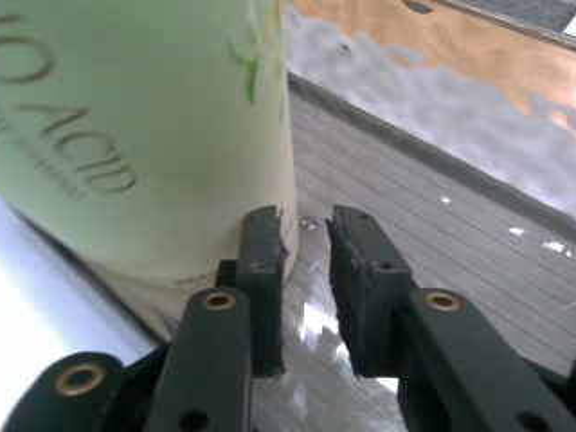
Please tell me the depth of pixel (326, 274) as seen from the camera.
1) 26.4 centimeters
2) 17.7 centimeters
2) 17.7 centimeters
How far does pixel (328, 378) lie from the point of view of this shot?
1) 15.7 centimeters
2) 8.3 centimeters
3) 29.6 centimeters
1) 15.7 centimeters
how far behind pixel (526, 348), depth-wise, is pixel (445, 123)?
1) 5.3 centimeters
2) 1.8 centimeters
3) 3.1 centimeters
4) 9.2 centimeters
3) 3.1 centimeters
How far into the scene is pixel (504, 218), counting from the camera?
1) 32.7 centimeters
2) 18.3 centimeters
2) 18.3 centimeters
In this picture, how far from the camera is pixel (8, 222)?
1) 13.6 centimeters
2) 20.1 centimeters
2) 20.1 centimeters
Looking at this photo, what's the depth of pixel (317, 236)?
1) 36.6 centimeters
2) 18.5 centimeters
2) 18.5 centimeters
